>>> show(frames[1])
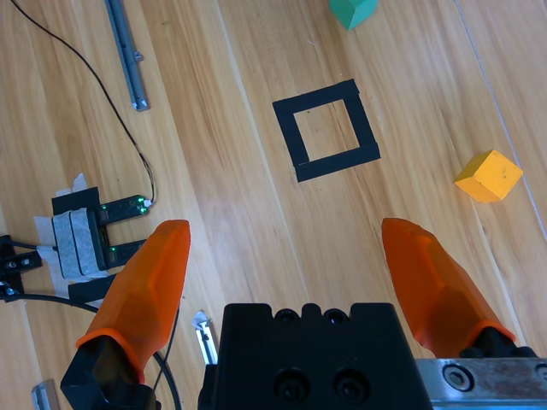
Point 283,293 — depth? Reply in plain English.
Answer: Point 283,293 lies at roughly 38.3 centimeters from the camera.
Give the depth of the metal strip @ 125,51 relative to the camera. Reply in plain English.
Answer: The metal strip @ 125,51 is at a depth of 39.3 centimeters.
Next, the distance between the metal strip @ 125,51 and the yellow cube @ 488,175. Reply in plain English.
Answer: Going straight from the metal strip @ 125,51 to the yellow cube @ 488,175 covers 43.3 centimeters.
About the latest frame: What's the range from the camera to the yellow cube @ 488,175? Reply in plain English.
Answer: The yellow cube @ 488,175 sits 35.3 centimeters from the camera.
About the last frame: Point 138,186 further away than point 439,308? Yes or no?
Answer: yes
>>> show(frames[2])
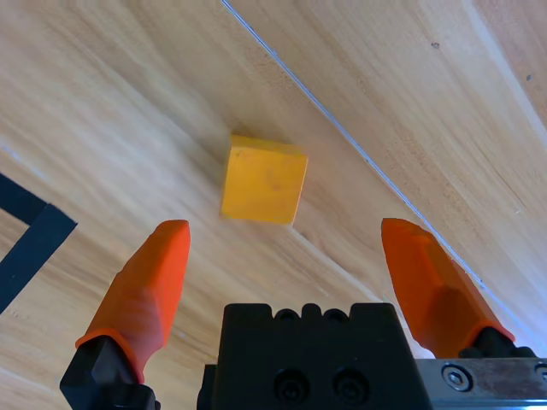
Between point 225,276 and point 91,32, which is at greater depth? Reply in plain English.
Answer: In this photo, of point 225,276 and point 91,32, the more distant one is point 225,276.
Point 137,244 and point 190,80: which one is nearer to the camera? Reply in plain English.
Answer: Depth-wise, of point 137,244 and point 190,80, the nearer is point 190,80.
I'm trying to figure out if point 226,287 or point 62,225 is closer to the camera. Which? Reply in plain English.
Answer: Between point 226,287 and point 62,225, the one that comes first in depth is point 62,225.
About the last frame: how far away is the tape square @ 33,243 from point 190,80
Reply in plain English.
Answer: The Euclidean distance from point 190,80 to the tape square @ 33,243 measures 14.0 centimeters.
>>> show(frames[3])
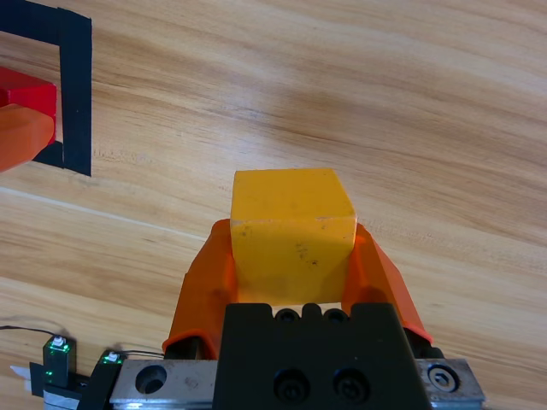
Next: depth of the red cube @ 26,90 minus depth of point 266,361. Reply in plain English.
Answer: Behind point 266,361, at a greater camera distance, sits the red cube @ 26,90, by 11.8 centimeters.
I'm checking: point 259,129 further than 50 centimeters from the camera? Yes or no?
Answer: no
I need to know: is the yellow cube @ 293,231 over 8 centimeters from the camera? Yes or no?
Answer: yes
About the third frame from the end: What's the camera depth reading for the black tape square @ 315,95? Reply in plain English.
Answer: The black tape square @ 315,95 sits 40.2 centimeters from the camera.
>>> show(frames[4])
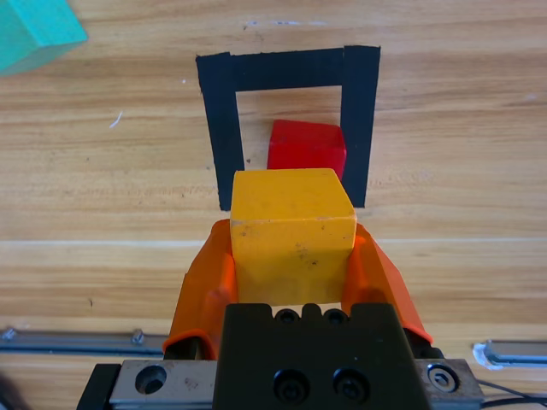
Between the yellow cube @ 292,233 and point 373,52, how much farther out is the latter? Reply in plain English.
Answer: The depth offset of point 373,52 relative to the yellow cube @ 292,233 is 6.3 centimeters.
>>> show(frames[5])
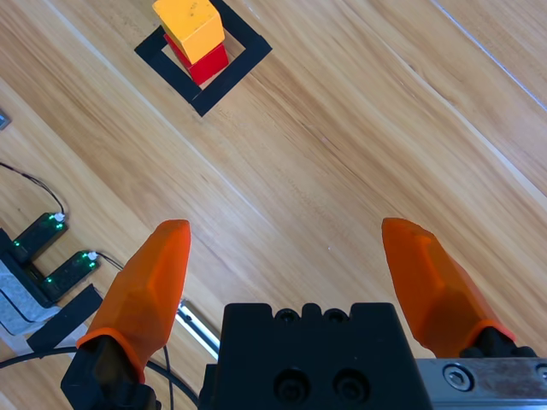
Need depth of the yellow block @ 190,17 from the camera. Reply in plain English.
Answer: In this image, the depth of the yellow block @ 190,17 is roughly 26.6 centimeters.
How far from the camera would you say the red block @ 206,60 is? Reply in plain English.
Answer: The depth of the red block @ 206,60 is 31.1 centimeters.
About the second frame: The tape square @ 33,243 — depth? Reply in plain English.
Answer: Looking through the camera, the tape square @ 33,243 is about 20.7 centimeters away.
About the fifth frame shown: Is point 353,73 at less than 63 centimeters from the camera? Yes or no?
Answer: yes
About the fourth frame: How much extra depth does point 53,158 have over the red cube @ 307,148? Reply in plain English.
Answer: The front-to-back separation from the red cube @ 307,148 back to point 53,158 is 6.0 centimeters.
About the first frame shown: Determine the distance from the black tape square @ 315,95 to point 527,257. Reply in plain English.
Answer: Measured point to point, the black tape square @ 315,95 and point 527,257 are 31.1 centimeters apart.
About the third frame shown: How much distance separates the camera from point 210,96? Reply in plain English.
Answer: The depth of point 210,96 is 20.9 centimeters.
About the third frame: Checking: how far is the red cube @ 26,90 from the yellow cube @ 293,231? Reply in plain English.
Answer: The distance separating the red cube @ 26,90 and the yellow cube @ 293,231 is roughly 18.0 centimeters.
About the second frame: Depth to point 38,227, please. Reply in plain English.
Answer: The depth of point 38,227 is 20.4 centimeters.
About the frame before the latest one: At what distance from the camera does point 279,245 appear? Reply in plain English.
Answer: From the lens, point 279,245 is about 12.1 centimeters away.
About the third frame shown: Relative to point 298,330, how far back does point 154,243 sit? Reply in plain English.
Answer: The front-to-back separation from point 298,330 back to point 154,243 is 18.6 centimeters.
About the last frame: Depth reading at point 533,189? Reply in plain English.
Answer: Point 533,189 sits 34.0 centimeters from the camera.
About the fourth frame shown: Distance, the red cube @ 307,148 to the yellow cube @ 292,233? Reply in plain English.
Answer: A string stretched from the red cube @ 307,148 to the yellow cube @ 292,233 would measure 6.7 centimeters.
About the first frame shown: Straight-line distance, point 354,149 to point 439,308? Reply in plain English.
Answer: The distance from point 354,149 to point 439,308 is 31.0 centimeters.
